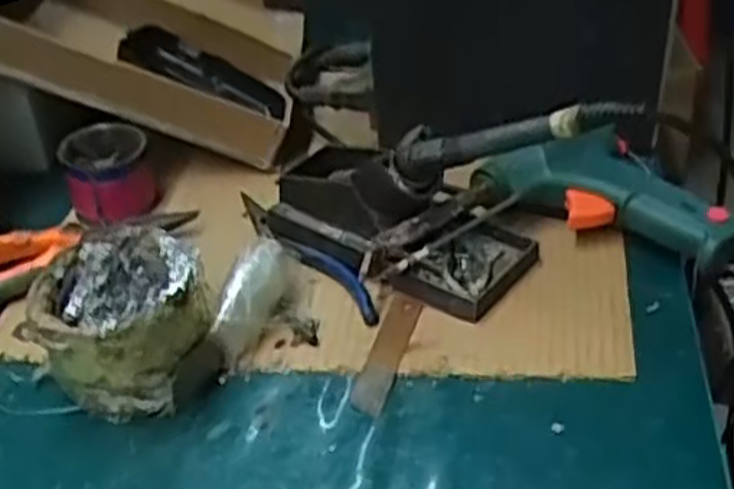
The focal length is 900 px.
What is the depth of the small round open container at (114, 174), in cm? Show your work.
Endpoints: (96, 123), (122, 219)
True span: about 6.8 cm
Span in the image = sqrt((122 - 96)^2 + (219 - 123)^2) = 99 px
Depth = focal length * true span / span in the image = 900 * 6.8 / 99 = 61.8 cm
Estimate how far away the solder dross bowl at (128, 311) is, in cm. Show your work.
Endpoints: (119, 225), (119, 422)
True span: about 10.2 cm
Span in the image = 422 - 225 = 197 px
Depth = focal length * true span / span in the image = 900 * 10.2 / 197 = 46.6 cm
